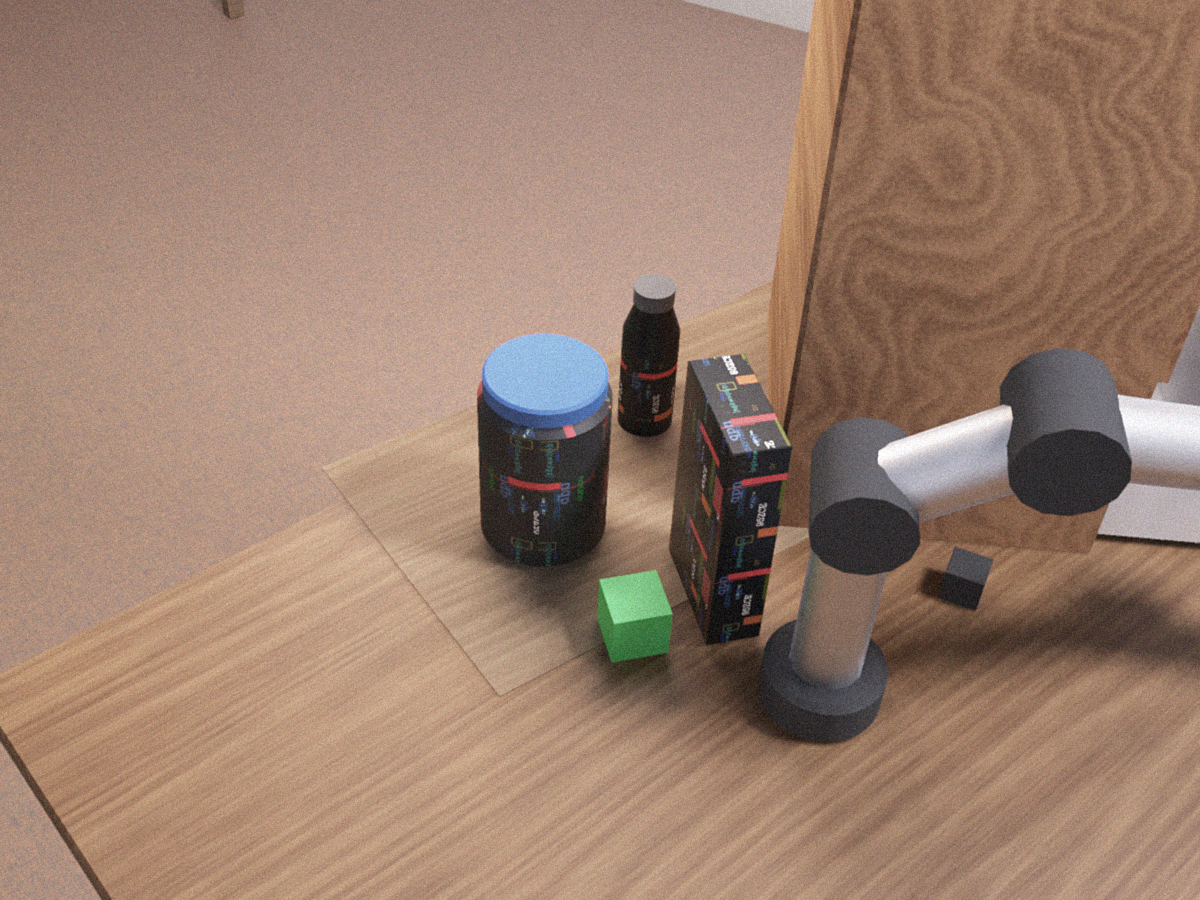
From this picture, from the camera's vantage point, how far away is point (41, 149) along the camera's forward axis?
2.899 metres

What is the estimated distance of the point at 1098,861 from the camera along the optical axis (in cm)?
80.1

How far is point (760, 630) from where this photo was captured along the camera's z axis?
36.20 inches

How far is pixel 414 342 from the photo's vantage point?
246.7 cm

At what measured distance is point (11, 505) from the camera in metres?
2.134

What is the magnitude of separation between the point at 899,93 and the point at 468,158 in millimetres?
2258

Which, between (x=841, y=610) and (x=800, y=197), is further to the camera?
(x=800, y=197)

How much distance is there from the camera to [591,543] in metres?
0.953

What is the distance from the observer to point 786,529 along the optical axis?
0.988 metres

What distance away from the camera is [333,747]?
0.839 m

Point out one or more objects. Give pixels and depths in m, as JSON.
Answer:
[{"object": "bottle", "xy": [649, 358], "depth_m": 1.004}, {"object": "block", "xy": [634, 616], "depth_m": 0.873}]

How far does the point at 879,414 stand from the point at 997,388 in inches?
3.01

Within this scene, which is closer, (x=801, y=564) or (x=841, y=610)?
(x=841, y=610)

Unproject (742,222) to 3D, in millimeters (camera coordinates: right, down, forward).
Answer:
(286, -457, 2792)

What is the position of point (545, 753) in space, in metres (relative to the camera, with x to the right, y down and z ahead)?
(-0.033, 0.184, 0.842)

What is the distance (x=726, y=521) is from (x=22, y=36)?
3.003 m

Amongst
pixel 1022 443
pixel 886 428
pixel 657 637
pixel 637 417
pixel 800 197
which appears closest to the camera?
pixel 1022 443

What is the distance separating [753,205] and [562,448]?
205.6 centimetres
